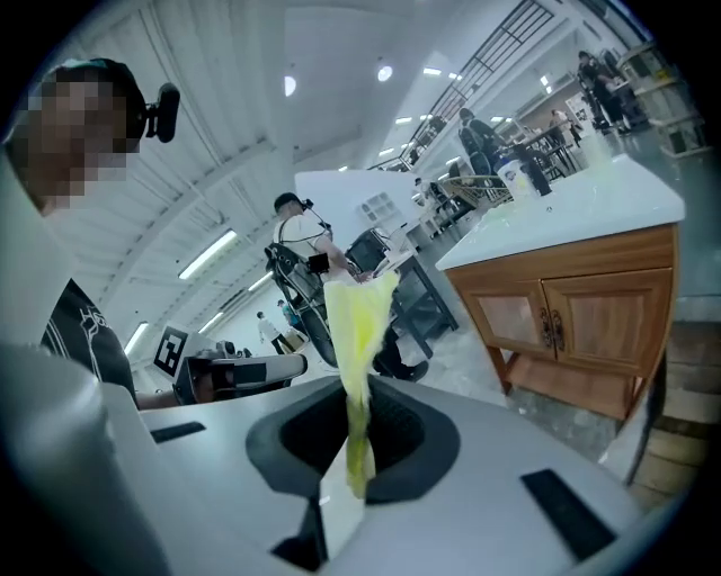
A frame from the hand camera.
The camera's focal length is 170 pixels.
Operator: How far off is pixel (407, 228) from whoever took this picture?
Robot: 3.95 meters.
Operator: distance from camera to pixel (254, 161)?
Robot: 1.55 meters.
Operator: Depth reading at pixel (266, 215)?
Robot: 2.91 meters.
Operator: farther from camera: pixel (237, 363) or pixel (260, 237)?
Robot: Pixel (260, 237).
Operator: What's the distance to pixel (487, 335) from the camera position?
Robot: 0.53 meters.
